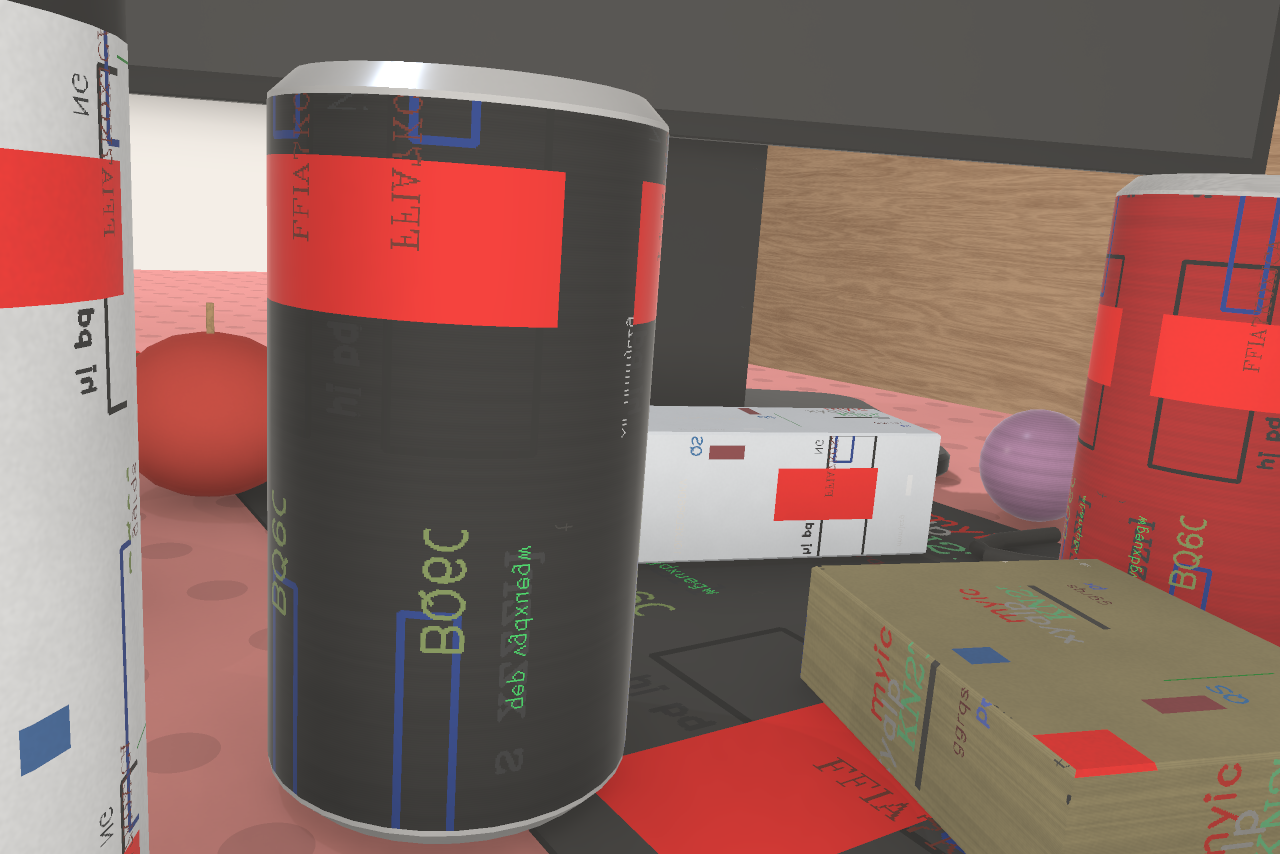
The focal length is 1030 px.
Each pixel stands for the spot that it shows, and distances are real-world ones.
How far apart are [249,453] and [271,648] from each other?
174 mm

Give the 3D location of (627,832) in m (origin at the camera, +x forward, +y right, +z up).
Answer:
(0.176, -0.002, -0.069)

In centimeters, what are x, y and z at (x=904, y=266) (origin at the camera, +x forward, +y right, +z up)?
(401.1, 103.2, 62.6)

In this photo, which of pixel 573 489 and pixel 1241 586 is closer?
pixel 573 489

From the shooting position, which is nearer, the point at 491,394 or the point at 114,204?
the point at 114,204

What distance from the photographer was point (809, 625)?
9.27 inches

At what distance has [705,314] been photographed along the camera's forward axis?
51.7 cm

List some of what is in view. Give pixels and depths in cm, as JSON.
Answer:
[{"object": "can", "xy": [455, 439], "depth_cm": 15.1}, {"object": "monitor", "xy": [788, 93], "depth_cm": 48.9}]

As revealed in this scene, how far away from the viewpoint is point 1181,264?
23.8cm

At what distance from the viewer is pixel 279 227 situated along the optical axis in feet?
0.52

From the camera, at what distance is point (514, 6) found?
1.540 feet

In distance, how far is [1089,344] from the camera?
323.7 centimetres

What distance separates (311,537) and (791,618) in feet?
0.51

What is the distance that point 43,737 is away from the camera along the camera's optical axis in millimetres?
100

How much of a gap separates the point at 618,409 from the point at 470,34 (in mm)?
360

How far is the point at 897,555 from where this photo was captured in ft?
1.12

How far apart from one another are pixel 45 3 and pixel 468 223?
6.2 centimetres

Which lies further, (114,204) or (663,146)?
(663,146)
